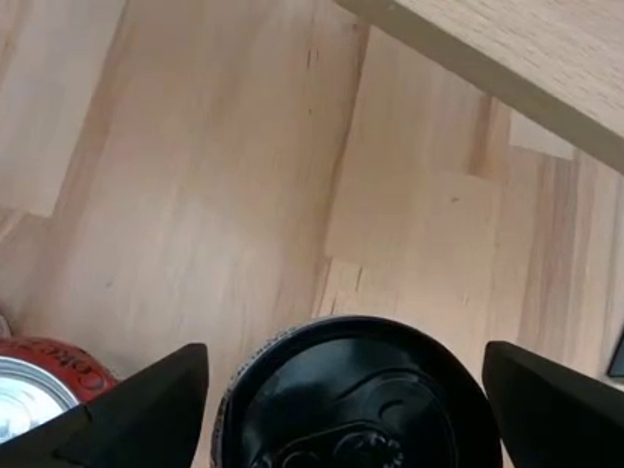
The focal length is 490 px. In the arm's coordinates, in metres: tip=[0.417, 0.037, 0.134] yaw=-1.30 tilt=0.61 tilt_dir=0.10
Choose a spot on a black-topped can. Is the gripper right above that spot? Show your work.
Black-topped can: at (358, 441)
Going straight down, the gripper lands at: (352, 359)
Gap right in the image ≈ -0.002 m
Gap up in the image ≈ -0.017 m
Image right, in the arm's axes = (cos(yaw), sin(yaw)) = (cos(-1.30), sin(-1.30)) = (0.267, -0.964)
Image up, in the arm's axes = (-sin(yaw), cos(yaw)) = (0.964, 0.267)
Move = gap right × image right + gap up × image up = -0.002 × (0.267, -0.964) + (-0.017) × (0.964, 0.267) = (-0.017, -0.003) m
Target = tip + move = (0.417, 0.037) + (-0.017, -0.003) = (0.400, 0.034) m
Length of the move = √((-0.017)² + (-0.003)²) = 0.017 m
Lined up (within 0.02 m)? 0.017 < 0.02, so yes
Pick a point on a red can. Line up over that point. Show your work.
Red can: at (52, 355)
Going straight down, the gripper lands at: (352, 359)
Gap right in the image ≈ -0.075 m
Gap up in the image ≈ 0.002 m
Image right, in the arm's axes = (cos(yaw), sin(yaw)) = (cos(-1.30), sin(-1.30)) = (0.267, -0.964)
Image up, in the arm's axes = (-sin(yaw), cos(yaw)) = (0.964, 0.267)
Move = gap right × image right + gap up × image up = -0.075 × (0.267, -0.964) + 0.002 × (0.964, 0.267) = (-0.018, 0.073) m
Target = tip + move = (0.417, 0.037) + (-0.018, 0.073) = (0.399, 0.110) m
Length of the move = √((-0.018)² + 0.073²) = 0.075 m
Lined up to begin with (within 0.02 m)? 0.075 ≥ 0.02, so no
